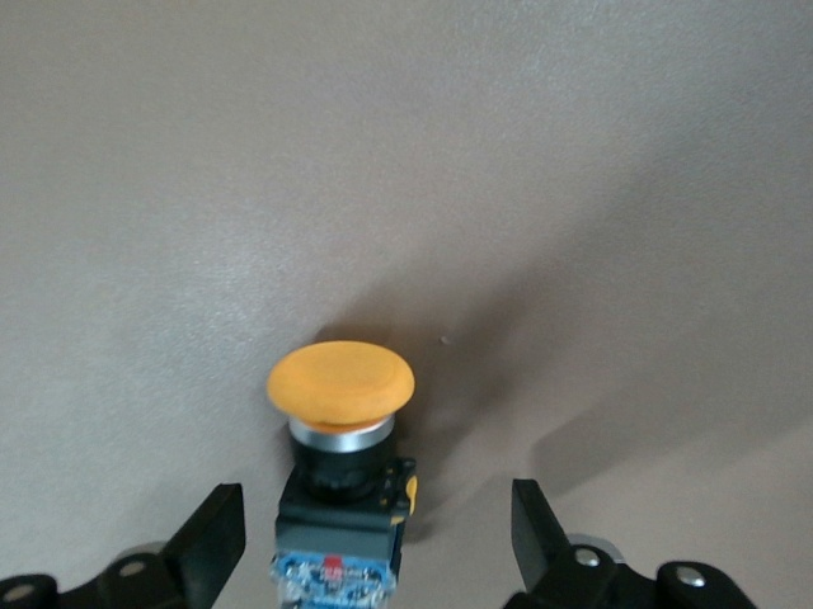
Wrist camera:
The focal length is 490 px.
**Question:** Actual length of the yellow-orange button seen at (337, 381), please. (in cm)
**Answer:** 3.9

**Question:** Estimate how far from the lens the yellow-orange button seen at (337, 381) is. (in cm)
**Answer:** 12.5

